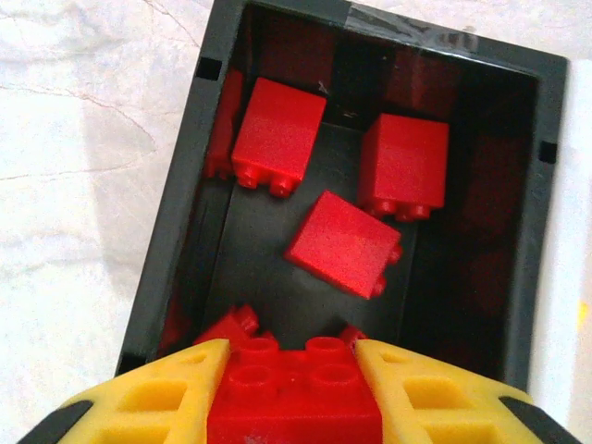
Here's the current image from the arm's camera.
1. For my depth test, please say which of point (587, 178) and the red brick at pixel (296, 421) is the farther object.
point (587, 178)
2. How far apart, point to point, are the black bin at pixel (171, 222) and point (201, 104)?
3.7 cm
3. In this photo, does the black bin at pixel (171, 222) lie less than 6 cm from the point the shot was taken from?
no
